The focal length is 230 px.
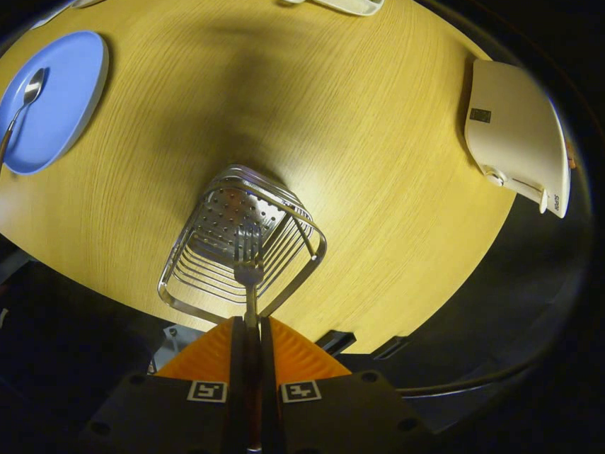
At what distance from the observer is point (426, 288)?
328 mm

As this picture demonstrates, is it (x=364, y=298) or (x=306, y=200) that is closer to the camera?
(x=306, y=200)

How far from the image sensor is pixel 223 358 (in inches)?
3.39

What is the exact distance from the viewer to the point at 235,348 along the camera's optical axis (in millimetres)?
96

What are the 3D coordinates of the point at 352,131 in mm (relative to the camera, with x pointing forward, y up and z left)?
(196, 100, -50)

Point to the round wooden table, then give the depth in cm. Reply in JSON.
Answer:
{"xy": [363, 144], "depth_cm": 20.3}

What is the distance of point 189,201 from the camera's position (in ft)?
0.63

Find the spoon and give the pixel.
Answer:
(33, 88)

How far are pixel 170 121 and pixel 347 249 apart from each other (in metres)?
0.23

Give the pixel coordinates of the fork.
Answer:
[248, 264]

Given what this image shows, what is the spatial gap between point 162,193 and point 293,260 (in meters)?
0.15

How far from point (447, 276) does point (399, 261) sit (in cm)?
13.9

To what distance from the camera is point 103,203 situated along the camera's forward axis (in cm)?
17.1

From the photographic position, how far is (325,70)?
165 mm

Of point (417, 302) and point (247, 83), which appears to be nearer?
point (247, 83)

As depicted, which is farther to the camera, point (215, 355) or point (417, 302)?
point (417, 302)

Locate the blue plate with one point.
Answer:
(68, 91)

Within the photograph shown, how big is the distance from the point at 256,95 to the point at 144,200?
0.500ft

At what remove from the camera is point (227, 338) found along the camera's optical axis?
0.10 m

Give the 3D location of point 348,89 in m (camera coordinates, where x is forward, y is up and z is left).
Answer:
(0.177, 0.144, -0.050)

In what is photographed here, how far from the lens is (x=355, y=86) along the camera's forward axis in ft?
0.58

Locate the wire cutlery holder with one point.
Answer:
(221, 277)
